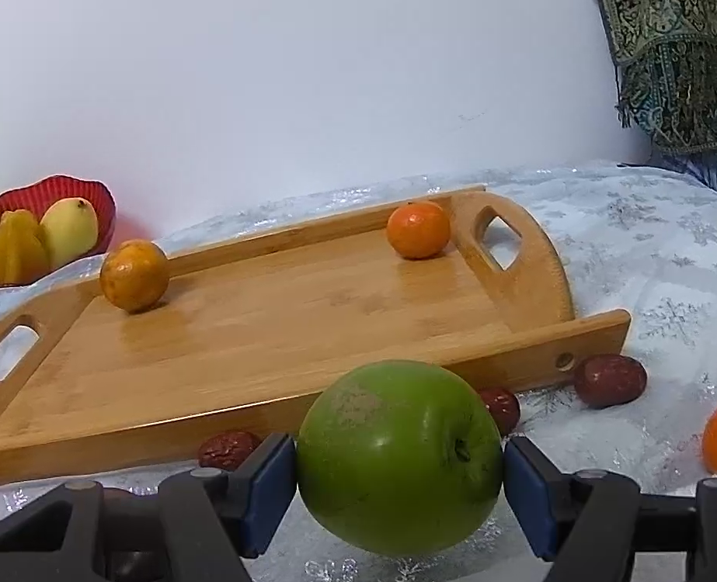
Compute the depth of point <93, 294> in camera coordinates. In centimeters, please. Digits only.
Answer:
47.3
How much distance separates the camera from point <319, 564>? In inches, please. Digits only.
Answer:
7.3
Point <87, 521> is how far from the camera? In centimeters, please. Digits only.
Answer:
7.7
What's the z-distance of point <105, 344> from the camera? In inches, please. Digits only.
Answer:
14.7
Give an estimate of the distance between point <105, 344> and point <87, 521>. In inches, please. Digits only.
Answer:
12.8
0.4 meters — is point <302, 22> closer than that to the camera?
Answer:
No.
